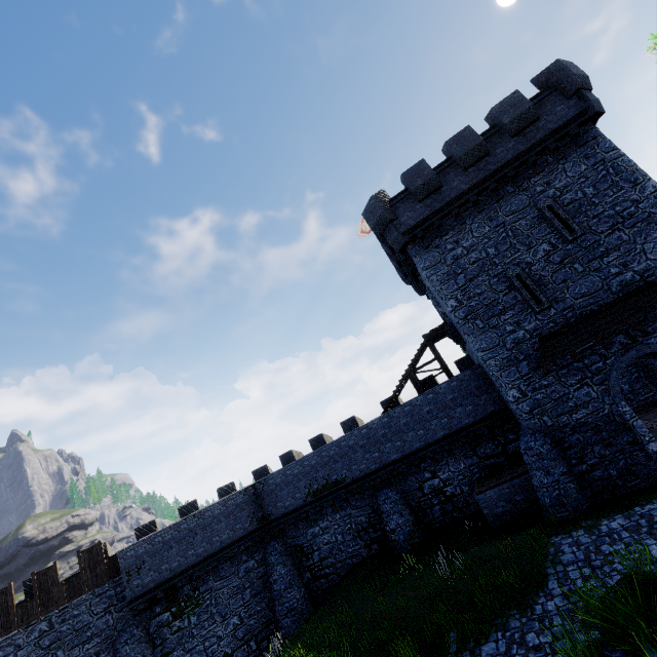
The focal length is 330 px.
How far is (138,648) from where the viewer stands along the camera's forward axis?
1700cm

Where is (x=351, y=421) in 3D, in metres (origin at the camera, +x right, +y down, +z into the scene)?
(1.74, 7.01, 24.80)

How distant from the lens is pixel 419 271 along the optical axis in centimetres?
1906

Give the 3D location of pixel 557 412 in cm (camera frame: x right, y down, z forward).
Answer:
(973, 355, 1394)

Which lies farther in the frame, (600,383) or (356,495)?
(356,495)

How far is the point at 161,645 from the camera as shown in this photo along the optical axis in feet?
58.3

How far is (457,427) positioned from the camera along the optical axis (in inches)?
713

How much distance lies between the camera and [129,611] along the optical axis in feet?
59.1

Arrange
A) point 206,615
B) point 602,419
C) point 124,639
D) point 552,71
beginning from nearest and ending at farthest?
point 602,419 → point 552,71 → point 124,639 → point 206,615

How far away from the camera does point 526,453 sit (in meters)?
14.1

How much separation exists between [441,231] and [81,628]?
27.9 metres

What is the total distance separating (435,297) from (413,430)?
7.82 metres

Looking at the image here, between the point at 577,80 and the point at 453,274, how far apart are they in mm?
9979

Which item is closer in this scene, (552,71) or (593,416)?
(593,416)

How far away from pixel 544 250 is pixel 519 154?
191 inches

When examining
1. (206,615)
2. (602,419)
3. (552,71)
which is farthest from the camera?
(206,615)

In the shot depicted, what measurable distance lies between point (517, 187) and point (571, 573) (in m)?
15.4

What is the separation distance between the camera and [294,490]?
21141mm

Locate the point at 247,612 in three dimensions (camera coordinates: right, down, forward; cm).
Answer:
(-478, 1684, 1948)

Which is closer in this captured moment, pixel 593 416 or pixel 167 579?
pixel 593 416

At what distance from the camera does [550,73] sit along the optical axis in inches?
612

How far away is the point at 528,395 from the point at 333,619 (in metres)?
13.3

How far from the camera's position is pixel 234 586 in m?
19.9
